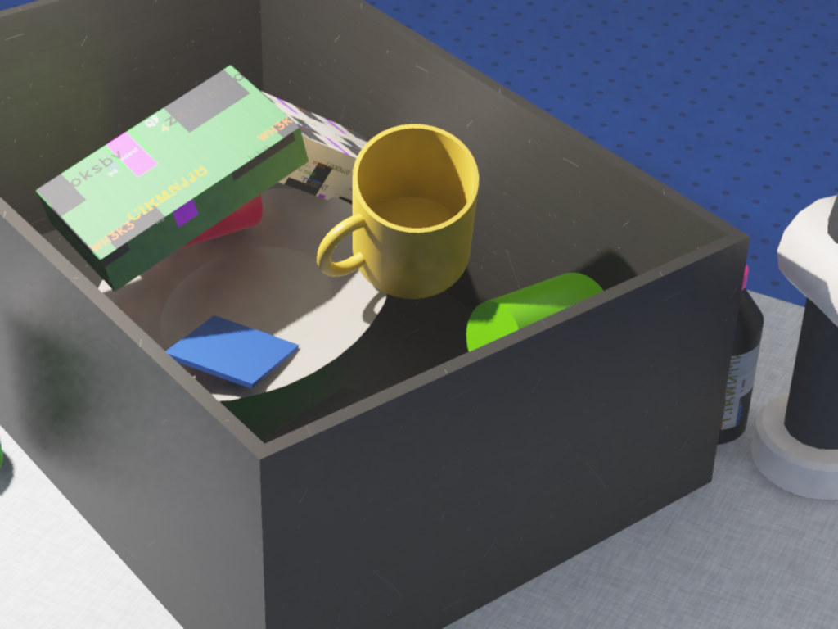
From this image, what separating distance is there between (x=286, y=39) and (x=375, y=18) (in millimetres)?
152

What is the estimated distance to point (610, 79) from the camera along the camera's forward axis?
10.340 feet

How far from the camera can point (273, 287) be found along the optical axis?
136.3cm

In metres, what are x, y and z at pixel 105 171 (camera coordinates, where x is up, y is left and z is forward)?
(0.103, 0.225, 1.283)

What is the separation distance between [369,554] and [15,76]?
59.7cm

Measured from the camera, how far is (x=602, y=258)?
1343mm

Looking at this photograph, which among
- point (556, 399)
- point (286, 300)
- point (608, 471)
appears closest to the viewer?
point (556, 399)

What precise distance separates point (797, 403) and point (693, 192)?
155.8 cm

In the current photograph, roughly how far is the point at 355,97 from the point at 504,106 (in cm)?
21.0

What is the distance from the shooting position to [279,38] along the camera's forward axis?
1.616m

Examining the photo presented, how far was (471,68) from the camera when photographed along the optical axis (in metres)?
1.408

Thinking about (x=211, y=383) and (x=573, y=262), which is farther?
(x=573, y=262)

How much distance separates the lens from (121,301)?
4.481 feet

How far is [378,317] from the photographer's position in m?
1.504

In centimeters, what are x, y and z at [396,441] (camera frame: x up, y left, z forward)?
(-7.7, 1.4, 108.6)

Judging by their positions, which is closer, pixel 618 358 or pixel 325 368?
pixel 618 358

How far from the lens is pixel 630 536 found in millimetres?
1295

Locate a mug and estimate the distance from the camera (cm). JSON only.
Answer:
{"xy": [410, 196], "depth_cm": 134.2}
